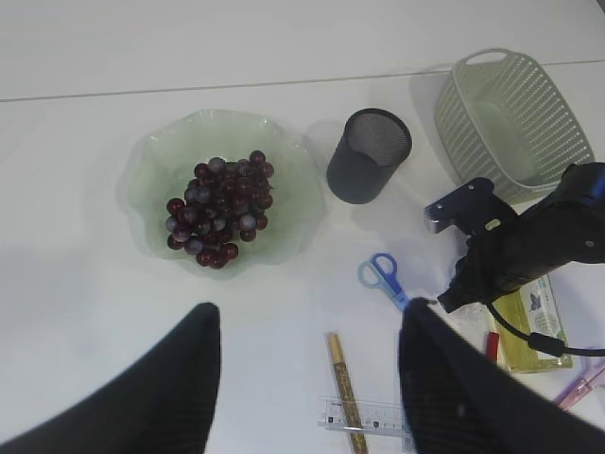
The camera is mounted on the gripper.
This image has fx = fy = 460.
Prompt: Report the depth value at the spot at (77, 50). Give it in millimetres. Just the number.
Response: 651

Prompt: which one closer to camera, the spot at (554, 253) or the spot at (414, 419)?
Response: spot at (414, 419)

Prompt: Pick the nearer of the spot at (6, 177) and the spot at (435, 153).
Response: spot at (6, 177)

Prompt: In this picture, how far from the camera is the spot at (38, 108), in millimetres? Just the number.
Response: 603

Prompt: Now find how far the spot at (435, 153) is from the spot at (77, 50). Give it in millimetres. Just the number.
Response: 528

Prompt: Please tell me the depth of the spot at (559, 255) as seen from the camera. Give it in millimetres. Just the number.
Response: 384

